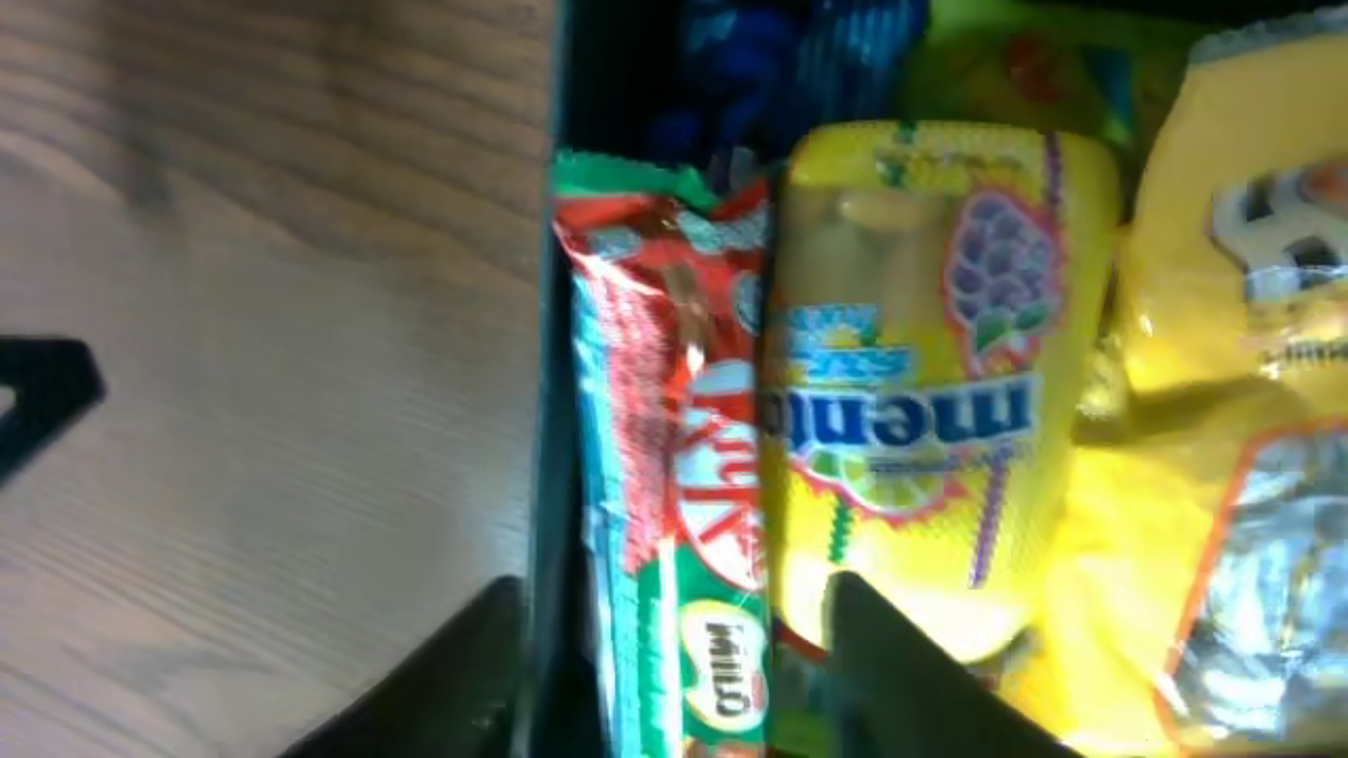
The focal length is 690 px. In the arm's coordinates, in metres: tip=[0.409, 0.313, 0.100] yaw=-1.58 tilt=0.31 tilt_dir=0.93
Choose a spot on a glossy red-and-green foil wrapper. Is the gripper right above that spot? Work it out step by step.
Glossy red-and-green foil wrapper: at (656, 485)
Where the gripper would land: (697, 559)
Gap right in the picture ≈ -0.006 m
Gap up in the picture ≈ 0.013 m
Picture right, in the arm's axes = (cos(yaw), sin(yaw)) = (cos(-1.58), sin(-1.58)) = (-0.009, -1.000)
Picture up, in the arm's axes = (-sin(yaw), cos(yaw)) = (1.000, -0.009)
Move = gap right × picture right + gap up × picture up = -0.006 × (-0.009, -1.000) + 0.013 × (1.000, -0.009) = (0.013, 0.006) m
New position = tip + move = (0.409, 0.313) + (0.013, 0.006) = (0.422, 0.319) m
Length of the move = √(0.013² + 0.006²) = 0.014 m
Lined up (within 0.02 m)? 0.014 < 0.02, so yes
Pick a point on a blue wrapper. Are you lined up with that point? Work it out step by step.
Blue wrapper: at (801, 43)
Where the gripper would land: (697, 559)
Gap right in the picture ≈ 0.009 m
Gap up in the picture ≈ 0.090 m
Picture right, in the arm's axes = (cos(yaw), sin(yaw)) = (cos(-1.58), sin(-1.58)) = (-0.009, -1.000)
Picture up, in the arm's axes = (-sin(yaw), cos(yaw)) = (1.000, -0.009)
Move = gap right × picture right + gap up × picture up = 0.009 × (-0.009, -1.000) + 0.090 × (1.000, -0.009) = (0.090, -0.010) m
New position = tip + move = (0.409, 0.313) + (0.090, -0.010) = (0.499, 0.303) m
Length of the move = √(0.090² + (-0.010)²) = 0.091 m
Lined up (within 0.02 m)? 0.091 ≥ 0.02, so no
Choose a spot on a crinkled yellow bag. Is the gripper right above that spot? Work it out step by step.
Crinkled yellow bag: at (1243, 316)
Where the gripper would land: (697, 559)
Gap right in the picture ≈ 0.085 m
Gap up in the picture ≈ 0.041 m
Picture right, in the arm's axes = (cos(yaw), sin(yaw)) = (cos(-1.58), sin(-1.58)) = (-0.009, -1.000)
Picture up, in the arm's axes = (-sin(yaw), cos(yaw)) = (1.000, -0.009)
Move = gap right × picture right + gap up × picture up = 0.085 × (-0.009, -1.000) + 0.041 × (1.000, -0.009) = (0.040, -0.085) m
New position = tip + move = (0.409, 0.313) + (0.040, -0.085) = (0.449, 0.228) m
Length of the move = √(0.040² + (-0.085)²) = 0.094 m
Lined up (within 0.02 m)? 0.094 ≥ 0.02, so no
